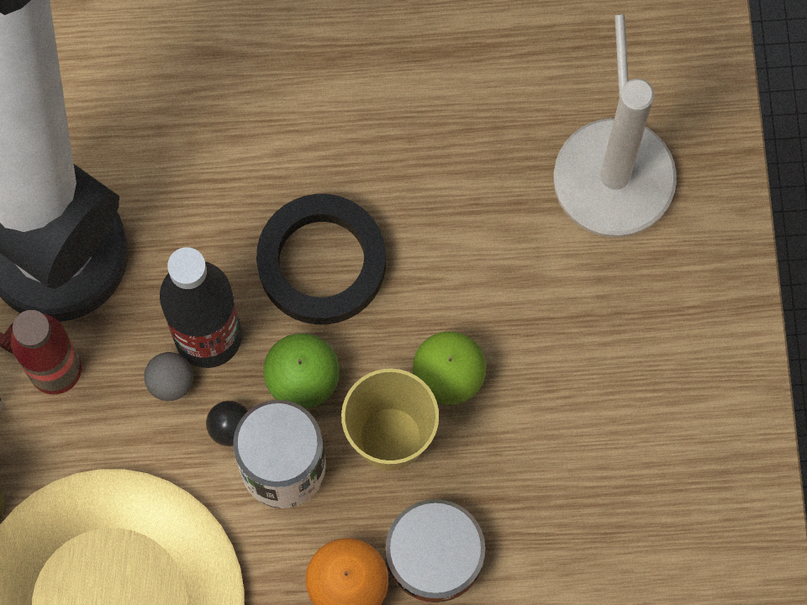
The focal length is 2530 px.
What's the spatial distance between the ball at (224, 421) and pixel (57, 502)? [m]
Best guess: 0.16 meters.
What is the true 3D distance from pixel (446, 347) to pixel (108, 241)? [m]
~0.31 meters
please estimate depth for the bottle at (200, 309)
[m]
Estimated at 2.07 meters.
Determine whether pixel (418, 266) is positioned at a distance of less than 4 meters from the camera. Write 1 for yes and 0 for no.
1
Tell me if the ball at (224, 421) is nearer to the camera than 5 meters. Write 1 for yes and 0 for no.
1
Compute the norm of the vector from the bottle at (200, 309) to pixel (179, 251). [m]
It comes to 0.07 meters.
